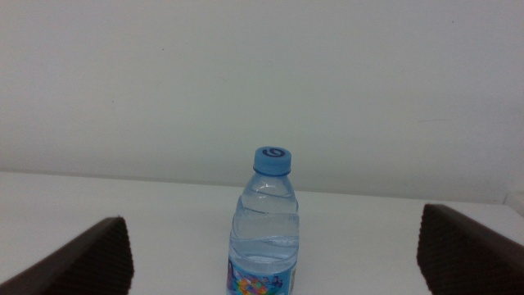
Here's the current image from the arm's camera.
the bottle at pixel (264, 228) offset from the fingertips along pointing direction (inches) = 7.9
